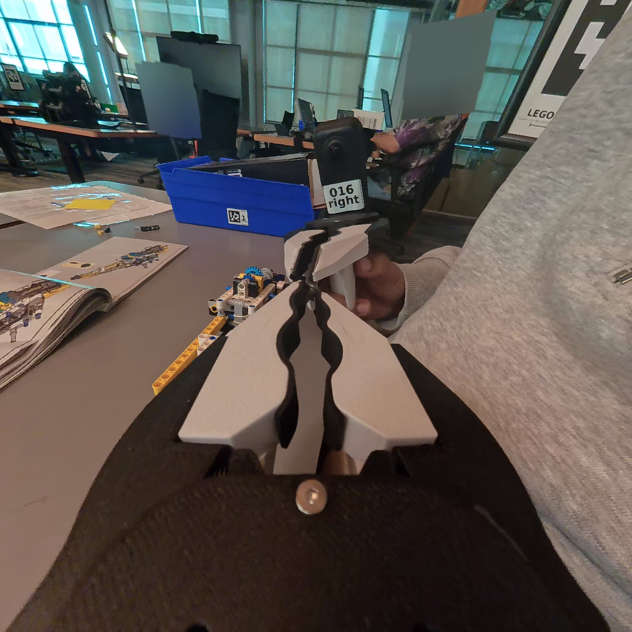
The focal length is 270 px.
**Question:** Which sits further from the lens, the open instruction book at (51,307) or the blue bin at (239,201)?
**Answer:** blue bin

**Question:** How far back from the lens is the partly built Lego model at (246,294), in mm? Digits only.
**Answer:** 264

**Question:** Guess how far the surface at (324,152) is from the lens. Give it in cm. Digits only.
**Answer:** 24.4

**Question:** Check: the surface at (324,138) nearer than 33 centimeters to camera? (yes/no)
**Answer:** Yes

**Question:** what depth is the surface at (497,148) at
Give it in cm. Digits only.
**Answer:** 366.0

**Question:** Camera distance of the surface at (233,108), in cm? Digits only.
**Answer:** 221.6

